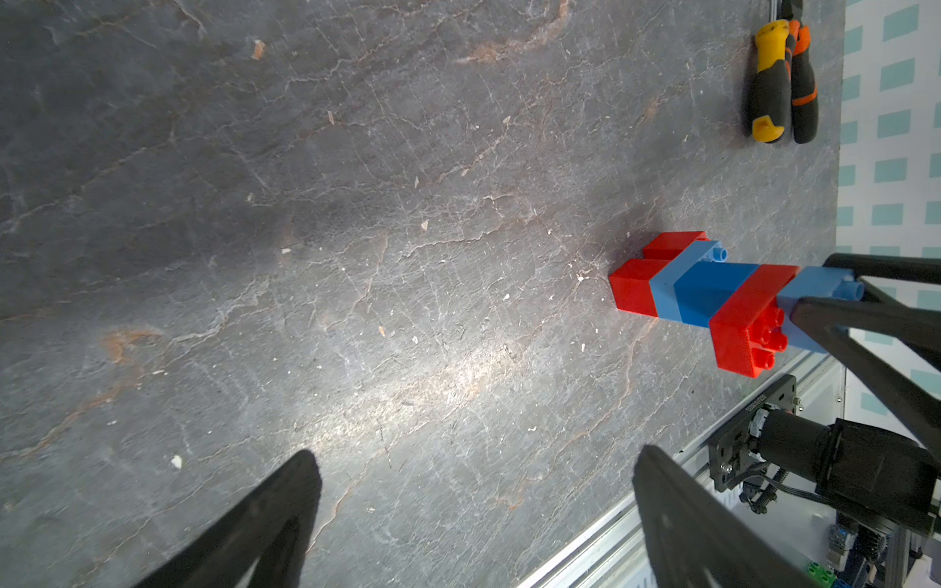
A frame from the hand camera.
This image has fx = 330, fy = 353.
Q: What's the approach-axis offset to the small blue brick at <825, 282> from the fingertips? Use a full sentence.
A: The approach-axis offset between the TCP and the small blue brick at <825, 282> is 0.093 m.
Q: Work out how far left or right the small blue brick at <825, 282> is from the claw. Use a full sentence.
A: The side offset from the fingertips to the small blue brick at <825, 282> works out to 0.187 m right.
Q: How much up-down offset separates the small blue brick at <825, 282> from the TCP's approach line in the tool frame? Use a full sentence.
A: Measured in the wrist cam image, the small blue brick at <825, 282>'s vertical distance from the end effector's aim line is 0.011 m up.
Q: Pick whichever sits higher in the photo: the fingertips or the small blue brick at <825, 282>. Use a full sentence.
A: The small blue brick at <825, 282> is higher in the photo.
